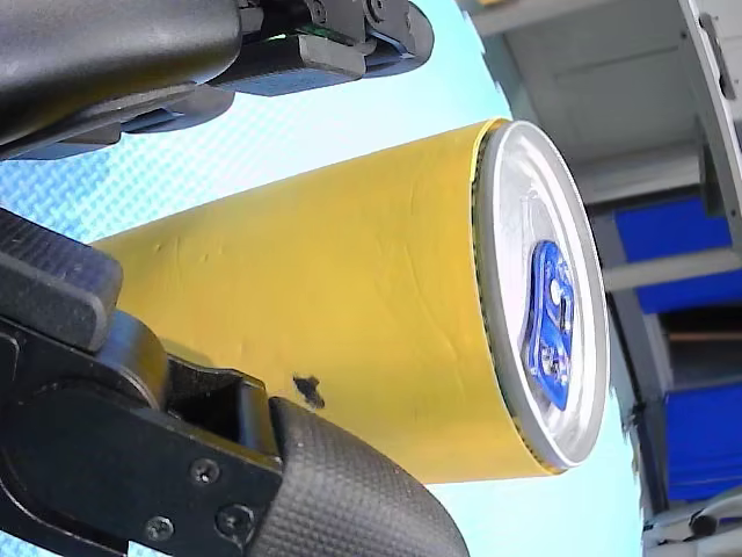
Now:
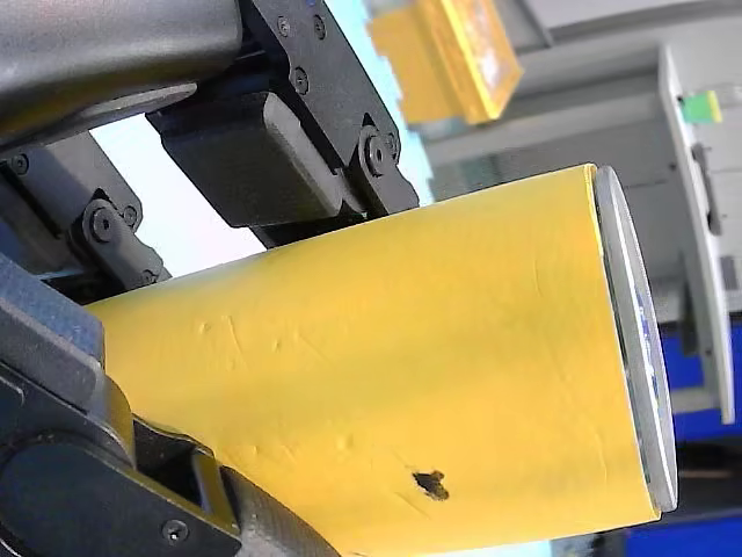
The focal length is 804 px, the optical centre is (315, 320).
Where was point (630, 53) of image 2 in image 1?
out of view
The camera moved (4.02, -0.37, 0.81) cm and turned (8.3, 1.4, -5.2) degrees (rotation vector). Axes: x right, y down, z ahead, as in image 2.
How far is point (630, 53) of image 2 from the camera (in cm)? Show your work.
Match in image 1: out of view, so can't triangulate
Estimated depth: about 203.2 cm
